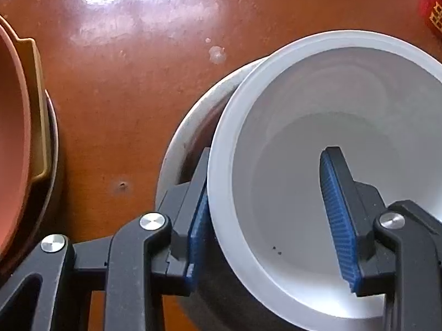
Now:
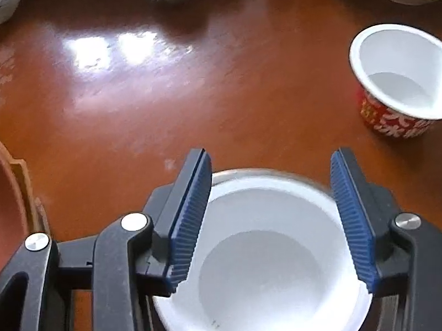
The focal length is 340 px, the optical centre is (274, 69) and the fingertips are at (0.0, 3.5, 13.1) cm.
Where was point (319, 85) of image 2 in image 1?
out of view
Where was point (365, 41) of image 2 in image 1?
out of view
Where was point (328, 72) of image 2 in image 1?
out of view
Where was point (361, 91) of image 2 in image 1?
out of view
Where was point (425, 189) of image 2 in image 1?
out of view
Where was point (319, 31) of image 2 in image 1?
out of view
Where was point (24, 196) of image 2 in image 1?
[30, 81]
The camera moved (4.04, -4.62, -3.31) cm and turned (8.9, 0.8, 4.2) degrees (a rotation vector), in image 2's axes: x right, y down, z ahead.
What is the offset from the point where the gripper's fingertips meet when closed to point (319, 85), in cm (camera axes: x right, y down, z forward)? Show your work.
Match in image 1: out of view, so can't triangulate
Estimated depth: about 31.4 cm
Right of the camera = (x - centre x) * depth / focal length = (319 - 274) * 31.4 / 340 = 4.2 cm
Down from the camera = (y - centre y) * depth / focal length = (85 - 69) * 31.4 / 340 = 1.5 cm
From the fingertips = (right, down, depth) - fingertips = (4.2, 1.5, 31.4) - (0.0, 3.5, 13.1) = (4.2, -2.0, 18.3) cm
Between the fingers? no
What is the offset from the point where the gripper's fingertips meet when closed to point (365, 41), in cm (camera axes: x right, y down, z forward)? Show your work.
Match in image 1: out of view, so can't triangulate
Estimated depth: about 28.3 cm
Right of the camera: about 7.8 cm
Down from the camera: about -2.4 cm
From the fingertips = (right, down, depth) - fingertips = (7.8, -2.4, 28.3) - (0.0, 3.5, 13.1) = (7.8, -5.9, 15.2) cm
Between the fingers? no
